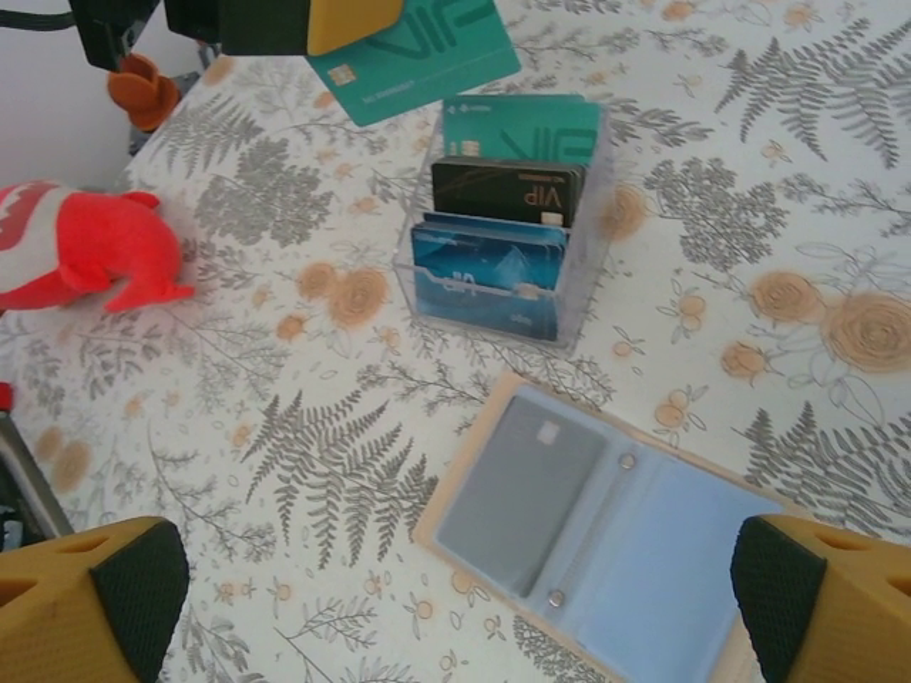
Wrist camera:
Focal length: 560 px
Question: Does the dark VIP credit card near (488, 188) have a width below 10 mm? Write 1 for yes and 0 for no.
Answer: 0

Question: In camera terms, the target is the dark VIP credit card near (488, 188): what left/right, up/down and forward/back move should the teal credit card near (504, 127) make to get there? Measure in mm. Positive means right and down and forward.
Answer: -9, +35, -4

